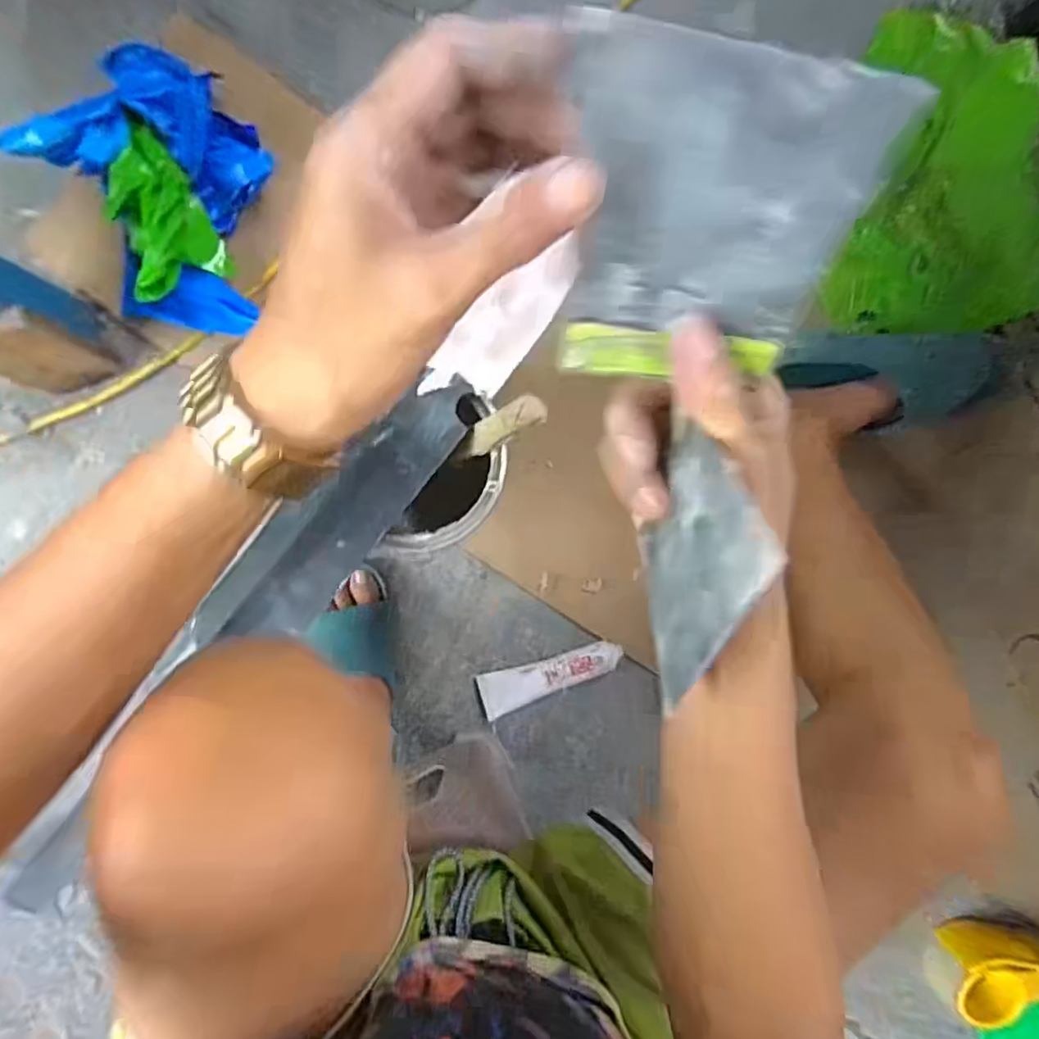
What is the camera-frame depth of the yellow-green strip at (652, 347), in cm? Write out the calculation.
Edges: (561, 346), (774, 367)
True span across the view ≈ 7.8 cm
Span in the image = sqrt((774 - 561)^2 + (367 - 346)^2) = 214 px
Focal length ≈ 600 px
Depth = focal length * true span / span in the image = 600 * 7.8 / 214 = 21.9 cm
